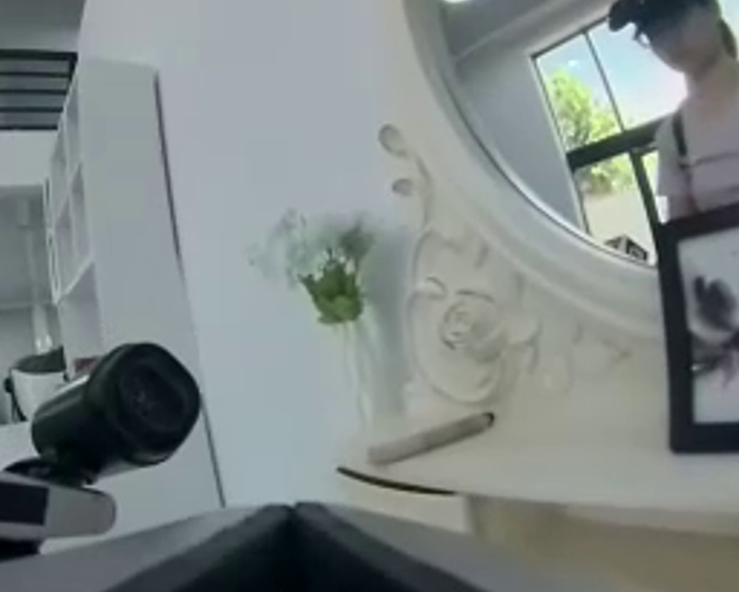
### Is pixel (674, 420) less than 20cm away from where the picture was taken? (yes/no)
No

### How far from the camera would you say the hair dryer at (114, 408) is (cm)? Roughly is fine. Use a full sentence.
The range from the camera to the hair dryer at (114, 408) is 19cm.

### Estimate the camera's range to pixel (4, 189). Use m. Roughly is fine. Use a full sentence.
The distance from the camera to pixel (4, 189) is 2.45m.

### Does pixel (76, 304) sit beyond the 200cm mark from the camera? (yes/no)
No

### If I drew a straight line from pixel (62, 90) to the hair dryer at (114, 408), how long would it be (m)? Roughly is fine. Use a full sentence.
Pixel (62, 90) and the hair dryer at (114, 408) sit about 4.06m from each other.

